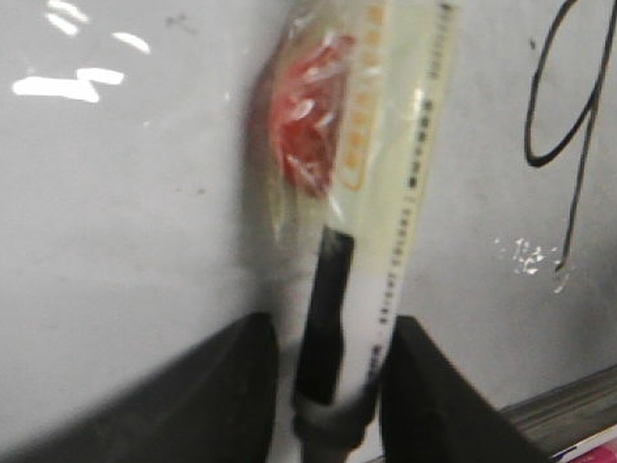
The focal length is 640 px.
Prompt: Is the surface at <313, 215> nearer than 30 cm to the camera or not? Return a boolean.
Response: True

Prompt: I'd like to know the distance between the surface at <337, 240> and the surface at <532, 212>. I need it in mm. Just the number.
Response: 88

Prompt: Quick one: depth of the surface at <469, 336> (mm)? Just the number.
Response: 173

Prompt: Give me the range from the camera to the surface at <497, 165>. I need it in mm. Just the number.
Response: 158

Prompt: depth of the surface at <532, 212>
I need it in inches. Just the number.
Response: 6.8

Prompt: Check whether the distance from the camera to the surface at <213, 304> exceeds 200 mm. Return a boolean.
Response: False

